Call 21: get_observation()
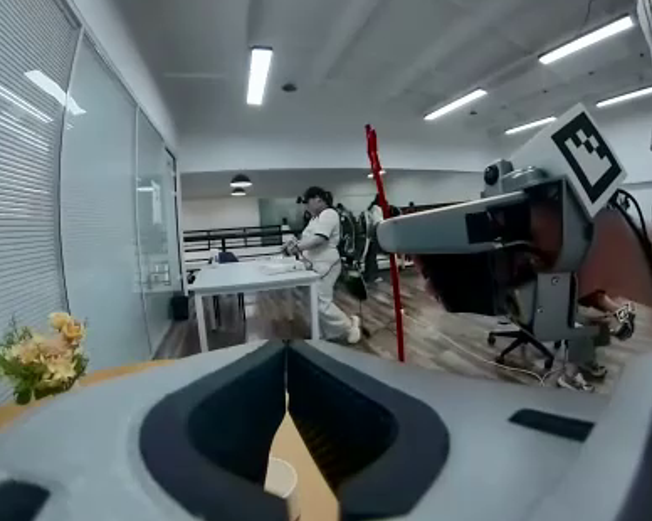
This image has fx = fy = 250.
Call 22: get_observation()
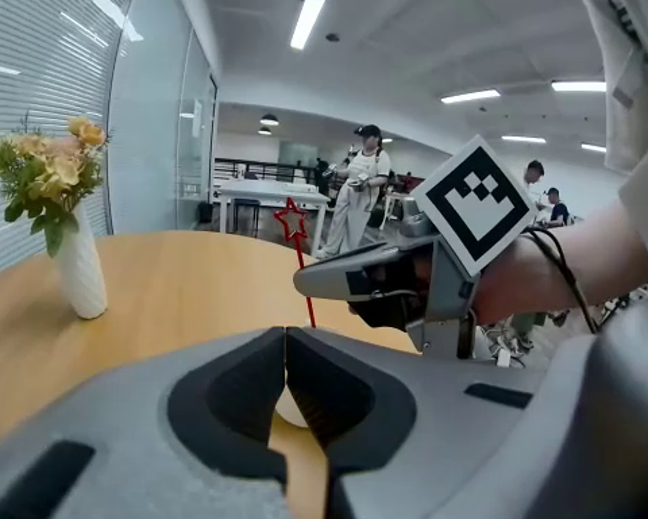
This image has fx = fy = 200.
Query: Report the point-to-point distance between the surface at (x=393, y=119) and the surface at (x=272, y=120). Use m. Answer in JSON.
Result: {"result_m": 2.8}
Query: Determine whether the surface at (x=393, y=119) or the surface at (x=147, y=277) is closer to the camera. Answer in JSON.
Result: {"result": "surface at (x=147, y=277)"}
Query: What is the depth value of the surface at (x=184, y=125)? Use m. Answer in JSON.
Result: {"result_m": 1.5}
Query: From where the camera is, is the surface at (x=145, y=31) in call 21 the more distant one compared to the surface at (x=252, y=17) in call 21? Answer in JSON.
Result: {"result": false}
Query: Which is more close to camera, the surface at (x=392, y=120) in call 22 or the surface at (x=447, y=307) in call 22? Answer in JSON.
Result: {"result": "surface at (x=447, y=307) in call 22"}
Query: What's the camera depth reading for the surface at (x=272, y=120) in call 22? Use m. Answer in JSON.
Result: {"result_m": 4.0}
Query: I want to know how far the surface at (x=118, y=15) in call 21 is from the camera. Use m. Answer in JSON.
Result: {"result_m": 0.9}
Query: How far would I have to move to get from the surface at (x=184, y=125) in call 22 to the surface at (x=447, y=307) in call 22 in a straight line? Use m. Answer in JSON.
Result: {"result_m": 2.5}
